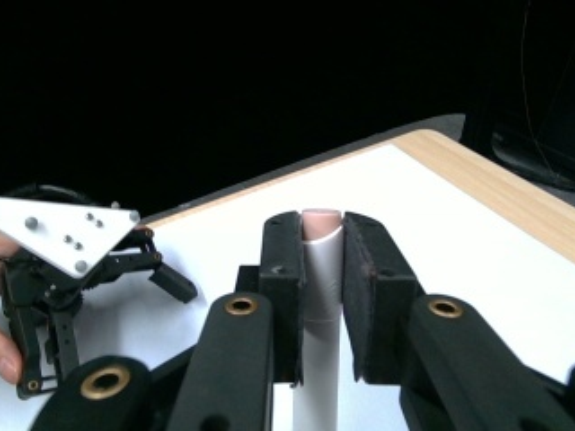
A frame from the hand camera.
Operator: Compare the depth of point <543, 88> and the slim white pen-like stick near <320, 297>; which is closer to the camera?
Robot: The slim white pen-like stick near <320, 297>
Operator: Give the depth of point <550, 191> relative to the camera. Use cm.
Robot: About 152.8 cm
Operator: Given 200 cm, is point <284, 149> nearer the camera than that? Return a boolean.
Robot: True
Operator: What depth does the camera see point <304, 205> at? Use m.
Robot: About 0.426 m
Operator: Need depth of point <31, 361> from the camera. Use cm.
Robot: About 23.9 cm
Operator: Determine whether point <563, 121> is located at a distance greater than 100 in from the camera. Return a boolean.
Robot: False
